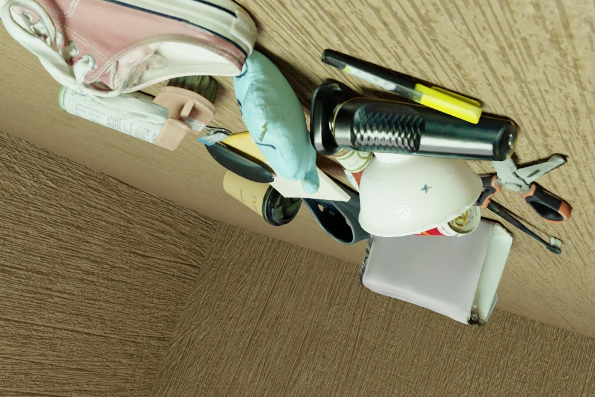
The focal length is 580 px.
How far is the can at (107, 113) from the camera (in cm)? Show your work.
Edge pixels: (61, 87), (163, 124)
Real size parallel to the image plane ≈ 14.4 cm
Size in pixels = sqrt((163 - 61)^2 + (124 - 87)^2) = 109 px
Depth = focal length * real size / size in pixels = 580 * 14.4 / 109 = 76.6 cm
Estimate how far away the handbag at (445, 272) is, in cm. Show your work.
Edge pixels: (360, 271), (503, 271)
Real size parallel to the image plane ≈ 21.0 cm
Size in pixels = 503 - 360 = 143 px
Depth = focal length * real size / size in pixels = 580 * 21.0 / 143 = 85.2 cm
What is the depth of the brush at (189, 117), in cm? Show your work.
Edge pixels: (173, 78), (173, 150)
Real size parallel to the image plane ≈ 7.8 cm
Size in pixels = 150 - 78 = 72 px
Depth = focal length * real size / size in pixels = 580 * 7.8 / 72 = 62.8 cm
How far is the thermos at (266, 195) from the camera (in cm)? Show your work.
Edge pixels: (223, 181), (295, 216)
Real size parallel to the image plane ≈ 14.1 cm
Size in pixels = sqrt((295 - 223)^2 + (216 - 181)^2) = 80 px
Depth = focal length * real size / size in pixels = 580 * 14.1 / 80 = 102.2 cm
